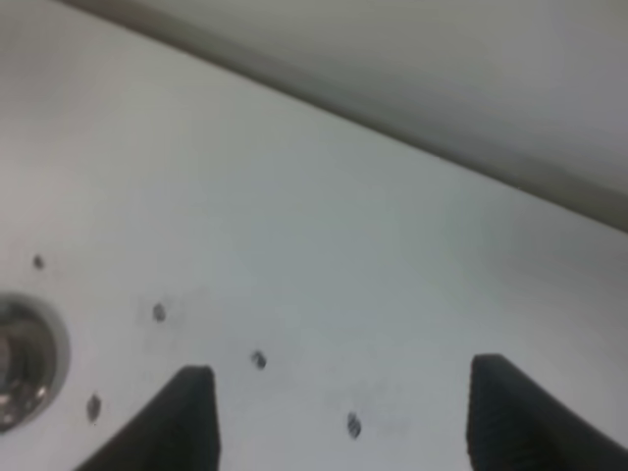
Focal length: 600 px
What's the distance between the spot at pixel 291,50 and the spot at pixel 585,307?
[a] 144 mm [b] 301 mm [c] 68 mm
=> b
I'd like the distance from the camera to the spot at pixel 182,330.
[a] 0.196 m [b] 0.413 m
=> b
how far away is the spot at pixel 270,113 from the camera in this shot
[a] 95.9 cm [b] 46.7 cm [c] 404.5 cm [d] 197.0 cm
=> b
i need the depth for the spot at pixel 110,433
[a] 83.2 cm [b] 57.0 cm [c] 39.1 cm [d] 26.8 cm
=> c
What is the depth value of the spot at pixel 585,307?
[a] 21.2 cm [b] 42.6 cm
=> b
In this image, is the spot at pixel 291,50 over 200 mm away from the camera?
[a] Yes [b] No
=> a
